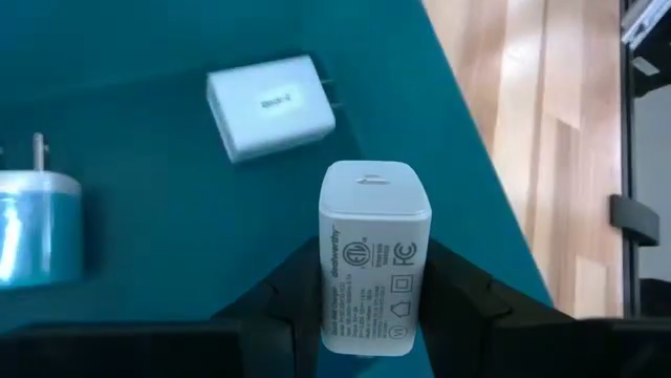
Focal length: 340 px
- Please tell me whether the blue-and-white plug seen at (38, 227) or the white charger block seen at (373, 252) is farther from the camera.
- The blue-and-white plug.
